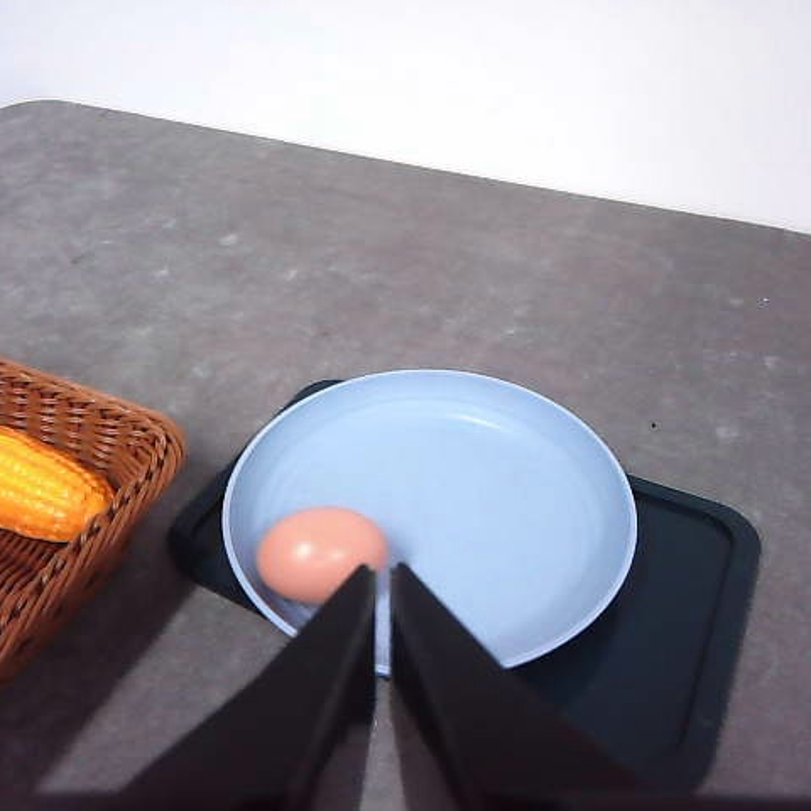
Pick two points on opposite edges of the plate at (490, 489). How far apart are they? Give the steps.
Physical span ≈ 19.8 cm
Edge pixels: (230, 481), (634, 541)
Apparent span = √((634 - 230)² + (541 - 481)²) = 408 px
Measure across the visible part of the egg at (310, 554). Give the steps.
Physical span ≈ 5.5 cm
Edge pixels: (263, 582), (371, 520)
Apparent span = √((371 - 263)² + (582 - 520)²) = 125 px
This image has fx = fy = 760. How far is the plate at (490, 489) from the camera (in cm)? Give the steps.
Depth = focal length × physical span / apparent span = 760 × 19.8 / 408 = 36.9 cm
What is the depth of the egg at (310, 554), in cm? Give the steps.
Depth = focal length × physical span / apparent span = 760 × 5.5 / 125 = 33.4 cm
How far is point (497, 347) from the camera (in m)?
0.525
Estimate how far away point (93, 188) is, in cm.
73.5
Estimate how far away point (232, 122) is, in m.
0.834
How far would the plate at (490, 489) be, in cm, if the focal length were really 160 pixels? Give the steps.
Depth = focal length × physical span / apparent span = 160 × 19.8 / 408 = 7.8 cm
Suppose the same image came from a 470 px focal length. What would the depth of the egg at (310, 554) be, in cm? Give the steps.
Depth = focal length × physical span / apparent span = 470 × 5.5 / 125 = 20.7 cm
